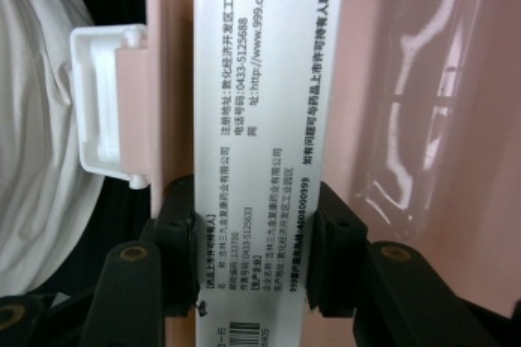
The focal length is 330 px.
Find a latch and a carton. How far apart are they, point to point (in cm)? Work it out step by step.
Latch: at (104, 105), depth: about 10.8 cm
Carton: at (258, 113), depth: about 6.4 cm
Offset across the image: about 4.7 cm
Depth offset = 10.8 - 6.4 = 4.4 cm
Total distance = sqrt(offset across the image^2 + depth offset^2) = sqrt(4.7^2 + 4.4^2) = 6.4 cm
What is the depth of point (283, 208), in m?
0.07
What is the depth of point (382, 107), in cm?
19.9
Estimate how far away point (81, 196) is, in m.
0.30
